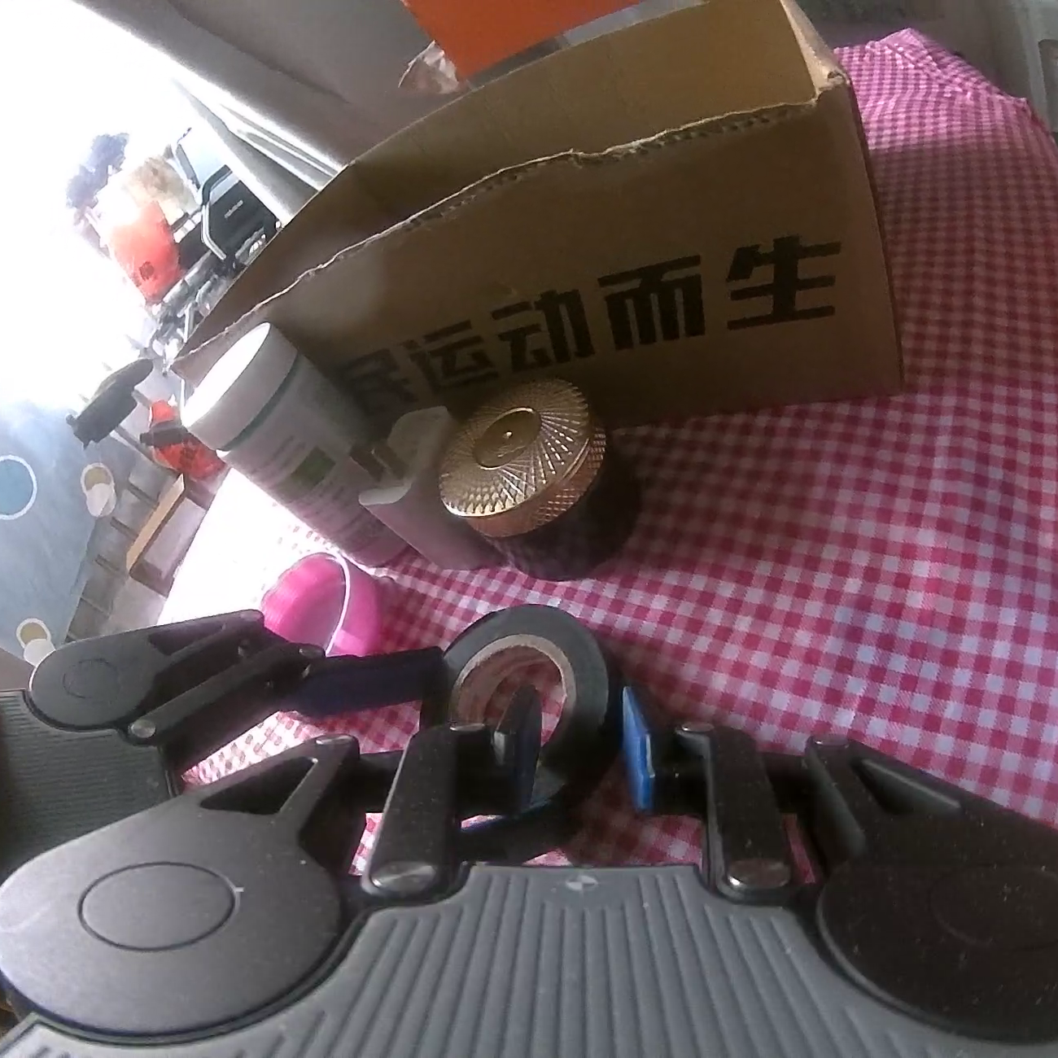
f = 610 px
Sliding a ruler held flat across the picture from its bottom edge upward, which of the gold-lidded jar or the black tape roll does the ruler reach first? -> the black tape roll
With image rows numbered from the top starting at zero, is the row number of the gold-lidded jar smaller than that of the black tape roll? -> yes
